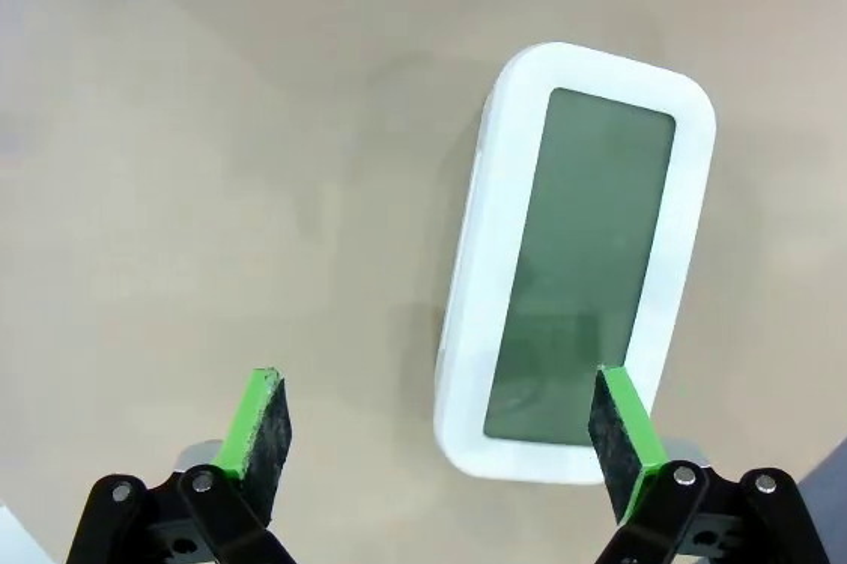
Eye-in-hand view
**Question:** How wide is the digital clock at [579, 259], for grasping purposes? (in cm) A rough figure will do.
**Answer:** 7 cm

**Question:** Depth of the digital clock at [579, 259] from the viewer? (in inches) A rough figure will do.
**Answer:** 6 in

